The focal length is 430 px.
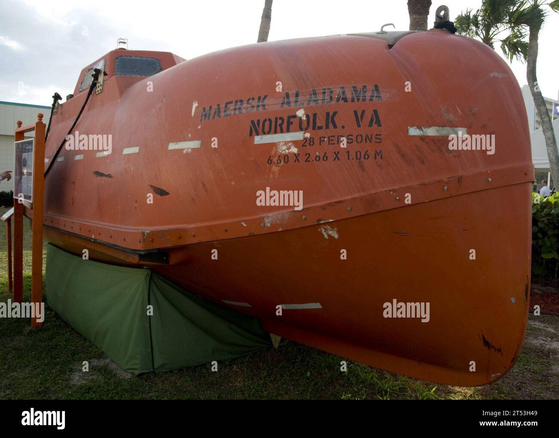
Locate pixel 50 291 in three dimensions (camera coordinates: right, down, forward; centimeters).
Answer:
(-283, 90, 530)

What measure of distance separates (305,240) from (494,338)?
3.95ft

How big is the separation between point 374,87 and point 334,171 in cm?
54

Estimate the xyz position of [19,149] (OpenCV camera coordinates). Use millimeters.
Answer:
(-3241, -867, 5336)

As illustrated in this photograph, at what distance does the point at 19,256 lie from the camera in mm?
5207

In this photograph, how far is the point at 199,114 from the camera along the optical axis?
2.89 m

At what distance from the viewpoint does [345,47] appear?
267 cm

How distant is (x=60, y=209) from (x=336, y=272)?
3118 millimetres

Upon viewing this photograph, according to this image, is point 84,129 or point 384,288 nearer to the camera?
point 384,288

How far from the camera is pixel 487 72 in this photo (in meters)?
2.43

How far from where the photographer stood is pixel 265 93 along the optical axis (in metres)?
2.65

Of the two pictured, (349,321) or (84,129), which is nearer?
(349,321)

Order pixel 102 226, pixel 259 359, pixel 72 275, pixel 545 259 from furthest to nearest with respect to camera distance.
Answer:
pixel 545 259 > pixel 72 275 > pixel 259 359 > pixel 102 226

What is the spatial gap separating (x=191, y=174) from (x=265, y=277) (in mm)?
834

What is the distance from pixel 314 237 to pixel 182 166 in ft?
3.39

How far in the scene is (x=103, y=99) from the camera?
13.4 feet

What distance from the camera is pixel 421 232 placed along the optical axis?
2.36 metres

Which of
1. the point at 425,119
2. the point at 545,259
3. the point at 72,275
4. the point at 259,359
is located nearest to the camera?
the point at 425,119

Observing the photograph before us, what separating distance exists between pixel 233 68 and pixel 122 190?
125 centimetres

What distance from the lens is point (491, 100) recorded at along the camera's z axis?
238 centimetres

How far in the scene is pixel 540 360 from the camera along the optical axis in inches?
166

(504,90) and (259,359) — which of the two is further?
(259,359)

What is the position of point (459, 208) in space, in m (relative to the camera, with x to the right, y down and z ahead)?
(0.97, -0.05, 2.31)
